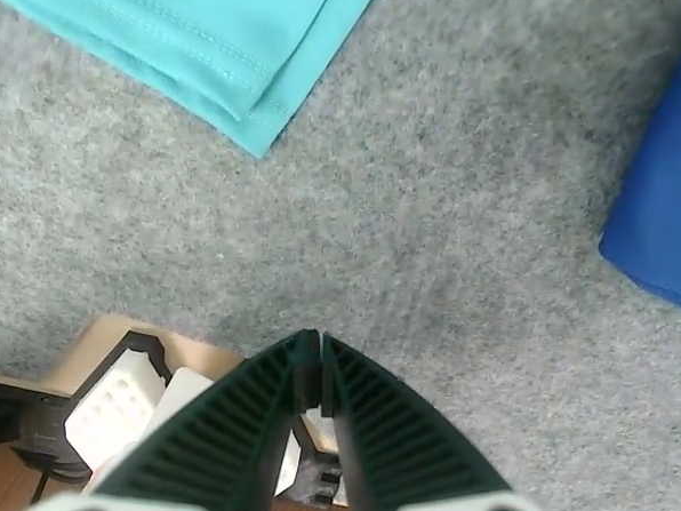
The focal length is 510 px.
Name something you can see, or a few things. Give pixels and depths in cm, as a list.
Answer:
- blue shirt [663,205]: 15.9 cm

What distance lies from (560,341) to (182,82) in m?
0.18

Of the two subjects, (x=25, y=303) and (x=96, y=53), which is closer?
(x=96, y=53)

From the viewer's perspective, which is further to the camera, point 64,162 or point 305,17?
point 64,162

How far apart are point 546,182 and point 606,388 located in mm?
104

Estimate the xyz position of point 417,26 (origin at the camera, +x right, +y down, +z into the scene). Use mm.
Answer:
(24, -72, 163)

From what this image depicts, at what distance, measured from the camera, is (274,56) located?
0.17m

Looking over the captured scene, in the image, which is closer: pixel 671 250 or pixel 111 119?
pixel 671 250

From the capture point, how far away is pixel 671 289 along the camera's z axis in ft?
0.54

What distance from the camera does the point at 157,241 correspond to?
8.17 inches

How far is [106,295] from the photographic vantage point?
0.22 meters

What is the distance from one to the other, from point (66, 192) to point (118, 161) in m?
0.03

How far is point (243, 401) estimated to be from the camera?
0.340 ft

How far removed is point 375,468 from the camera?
87mm

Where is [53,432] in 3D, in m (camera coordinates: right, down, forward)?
(-0.147, 0.090, 0.266)

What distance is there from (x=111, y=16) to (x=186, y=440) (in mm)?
143

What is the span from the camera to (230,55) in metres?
0.17

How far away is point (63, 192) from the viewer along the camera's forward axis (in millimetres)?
202
